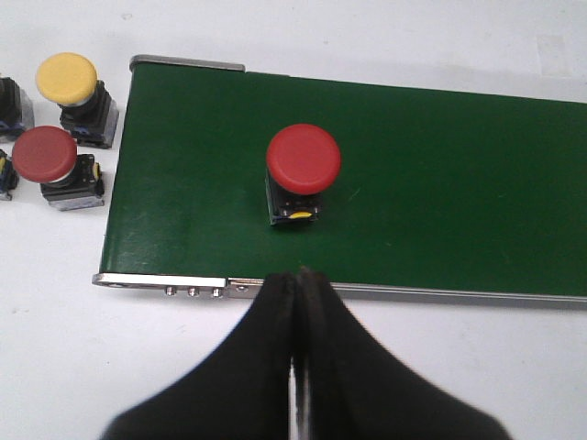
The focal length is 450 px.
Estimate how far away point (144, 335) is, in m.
0.328
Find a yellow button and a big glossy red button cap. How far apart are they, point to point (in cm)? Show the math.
Yellow button: pixel (66, 77), depth ~ 29.9 cm
Big glossy red button cap: pixel (303, 151), depth ~ 24.3 cm
Difference across the image ~ 16.4 cm
Depth difference = 29.9 - 24.3 = 5.6 cm
Straight-line distance = sqrt(difference across the image**2 + depth difference**2) = sqrt(16.4**2 + 5.6**2) = 17.3 cm
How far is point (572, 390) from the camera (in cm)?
35.1
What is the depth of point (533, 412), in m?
0.342
